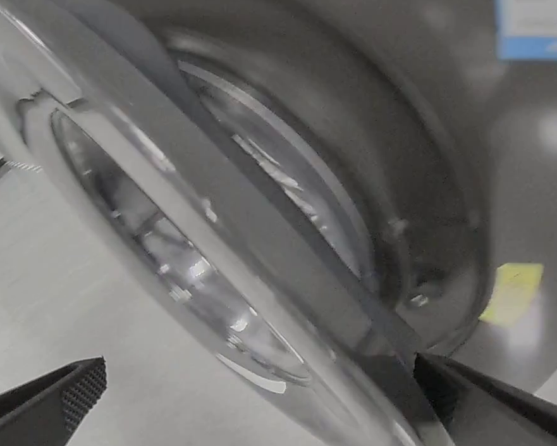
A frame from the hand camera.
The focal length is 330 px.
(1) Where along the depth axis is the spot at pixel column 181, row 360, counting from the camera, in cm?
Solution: 74.7 centimetres.
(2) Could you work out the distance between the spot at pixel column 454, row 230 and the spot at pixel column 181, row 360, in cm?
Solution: Roughly 75.6 centimetres.
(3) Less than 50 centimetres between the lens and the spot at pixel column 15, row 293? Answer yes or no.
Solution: No
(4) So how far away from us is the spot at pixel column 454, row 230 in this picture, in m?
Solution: That's 0.141 metres.
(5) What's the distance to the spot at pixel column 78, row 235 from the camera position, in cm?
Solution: Somewhere near 133.6 centimetres.
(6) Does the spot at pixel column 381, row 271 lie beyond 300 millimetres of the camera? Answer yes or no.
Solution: No
